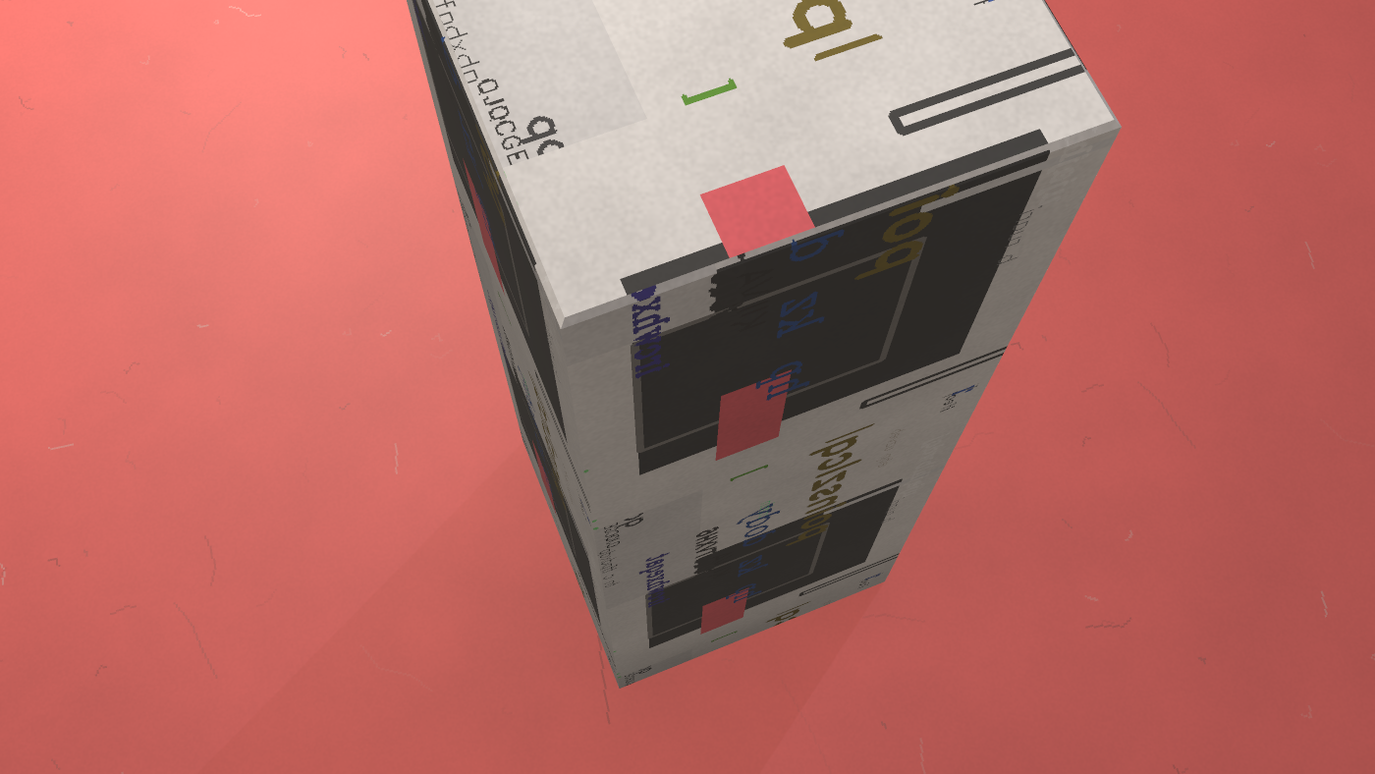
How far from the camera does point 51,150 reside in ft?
1.32

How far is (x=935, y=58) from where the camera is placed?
0.566 ft

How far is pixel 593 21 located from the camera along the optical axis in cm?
17.4

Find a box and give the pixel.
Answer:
[752, 273]

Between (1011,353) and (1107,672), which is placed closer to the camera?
(1107,672)

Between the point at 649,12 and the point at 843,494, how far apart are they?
11.8cm

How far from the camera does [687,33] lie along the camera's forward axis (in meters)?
0.17

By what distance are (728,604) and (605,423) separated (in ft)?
0.43

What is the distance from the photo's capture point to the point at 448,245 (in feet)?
1.28

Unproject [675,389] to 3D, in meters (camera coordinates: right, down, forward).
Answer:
(-0.002, 0.000, 0.189)

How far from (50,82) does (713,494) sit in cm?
27.1

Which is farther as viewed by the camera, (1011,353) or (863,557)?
(1011,353)

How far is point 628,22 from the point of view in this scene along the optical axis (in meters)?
0.17

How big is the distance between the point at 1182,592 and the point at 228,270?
0.842 ft

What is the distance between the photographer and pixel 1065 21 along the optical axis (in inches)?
16.60

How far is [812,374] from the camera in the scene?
0.670 feet

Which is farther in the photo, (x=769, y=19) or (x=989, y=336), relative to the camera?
(x=989, y=336)

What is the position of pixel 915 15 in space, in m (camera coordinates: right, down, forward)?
(0.027, -0.044, 0.175)
